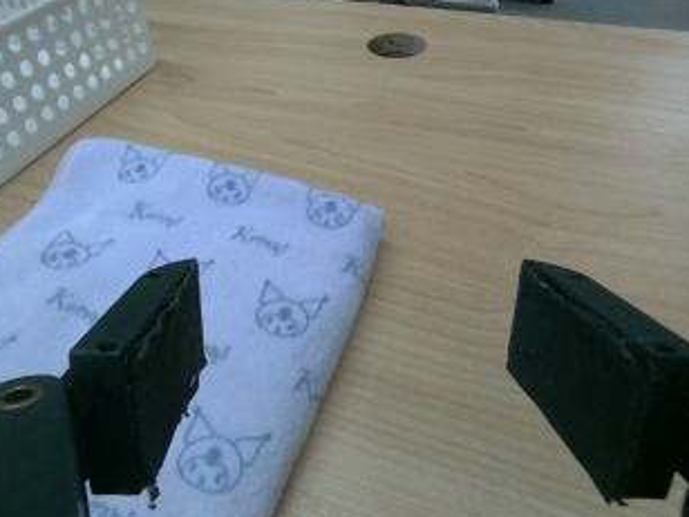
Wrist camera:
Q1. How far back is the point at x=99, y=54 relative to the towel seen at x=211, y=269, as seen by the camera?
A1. The point at x=99, y=54 is farther by 12.8 centimetres.

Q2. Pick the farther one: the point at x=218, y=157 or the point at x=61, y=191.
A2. The point at x=218, y=157 is further away.

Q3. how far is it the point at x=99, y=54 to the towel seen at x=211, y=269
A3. I'd say 22.9 centimetres.

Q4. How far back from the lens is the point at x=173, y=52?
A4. Estimated at 41.1 centimetres.

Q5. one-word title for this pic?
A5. Tabletop

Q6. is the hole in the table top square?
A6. Round

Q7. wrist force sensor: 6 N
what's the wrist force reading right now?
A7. 6 N

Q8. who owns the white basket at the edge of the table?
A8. can't tell from the photo

